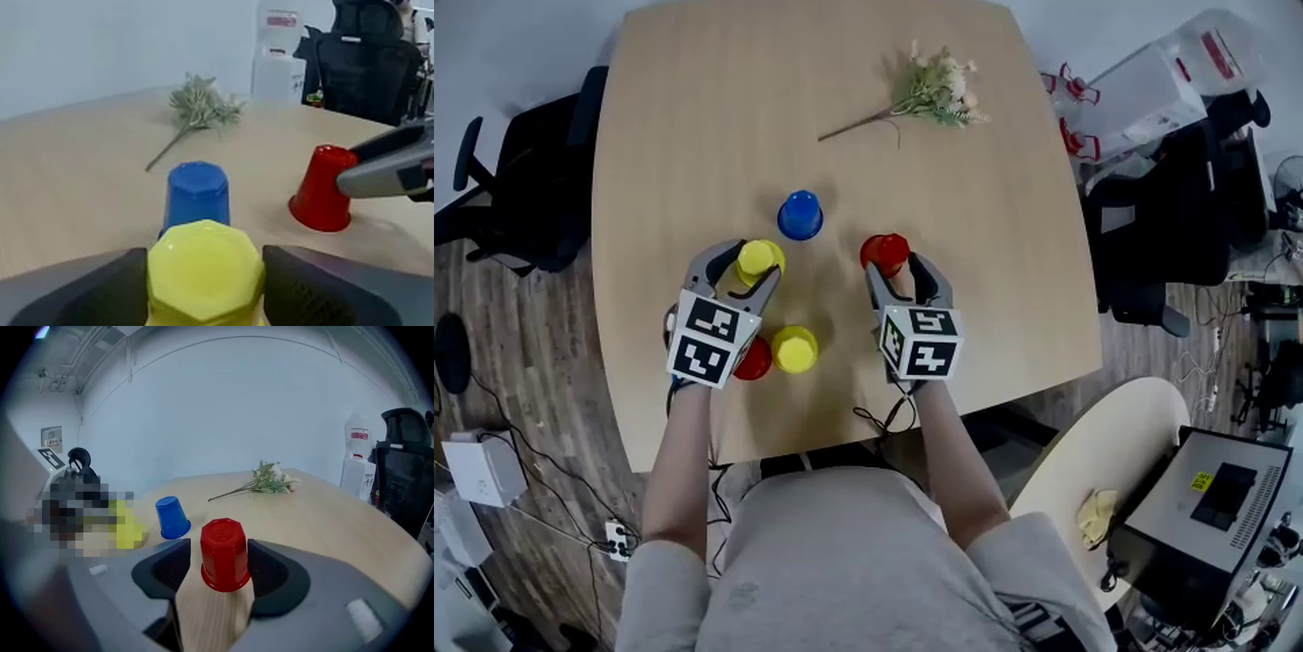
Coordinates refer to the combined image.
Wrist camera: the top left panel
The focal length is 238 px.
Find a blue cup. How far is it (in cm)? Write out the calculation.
Pixel: (196, 196)
Endpoints: (167, 198), (227, 198)
Size in pixels = 227 - 167 = 60 px
True size ~ 4.7 cm
Depth = focal length * true size / size in pixels = 238 * 4.7 / 60 = 18.6 cm
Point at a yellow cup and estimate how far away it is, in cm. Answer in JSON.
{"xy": [203, 311], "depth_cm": 7.3}
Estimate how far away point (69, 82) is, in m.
0.719
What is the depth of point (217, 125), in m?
0.516
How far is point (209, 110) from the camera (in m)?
0.507
